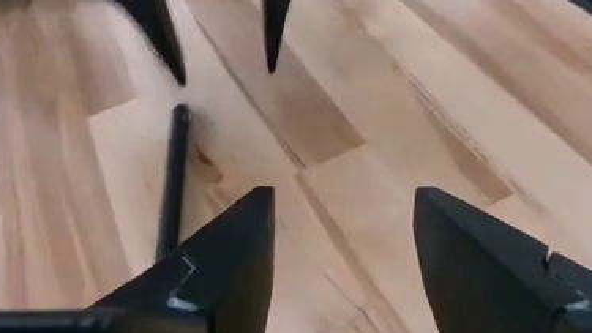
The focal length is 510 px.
Depth of the spot at pixel (278, 283) from the viewer?
23.3 cm
If I'm looking through this camera, how far away is the spot at pixel (144, 89)?
32.2 cm
whats closer to the camera the spot at pixel (79, 89) or the spot at pixel (259, 286)
the spot at pixel (259, 286)
